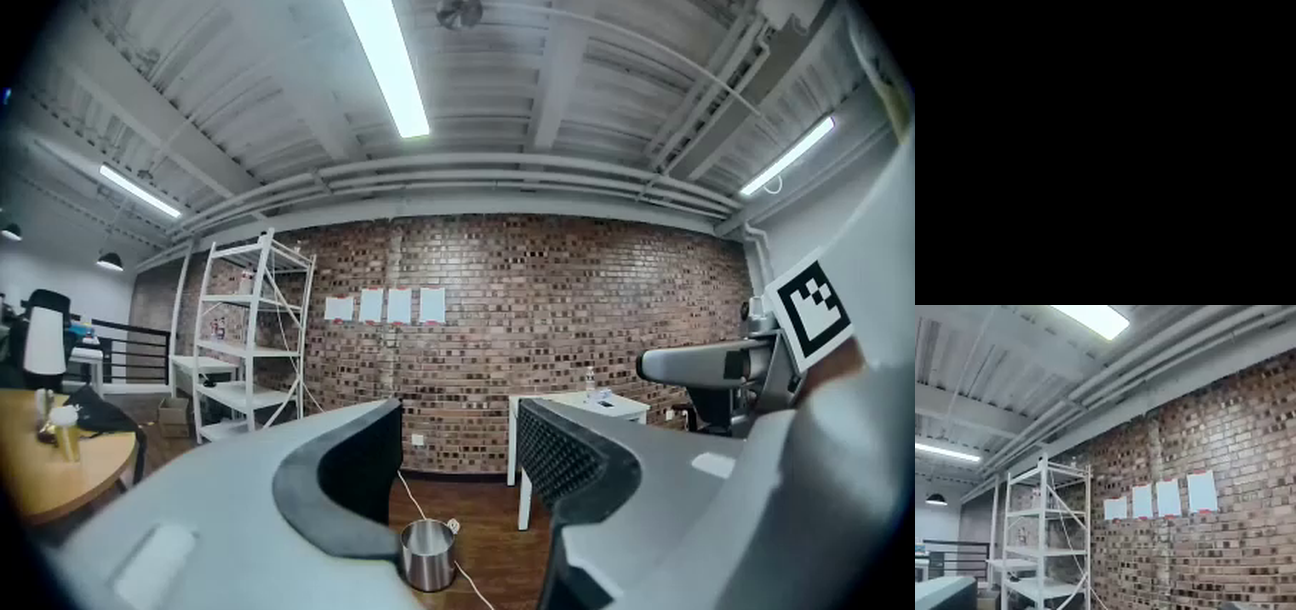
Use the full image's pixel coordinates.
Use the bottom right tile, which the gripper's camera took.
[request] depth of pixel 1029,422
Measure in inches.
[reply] 130.7in
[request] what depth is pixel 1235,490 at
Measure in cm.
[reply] 142.0cm
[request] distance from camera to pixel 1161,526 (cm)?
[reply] 175.9cm
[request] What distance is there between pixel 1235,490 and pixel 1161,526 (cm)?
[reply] 65.5cm
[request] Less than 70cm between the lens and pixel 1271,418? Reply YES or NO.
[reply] NO
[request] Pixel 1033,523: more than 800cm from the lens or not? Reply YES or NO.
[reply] NO
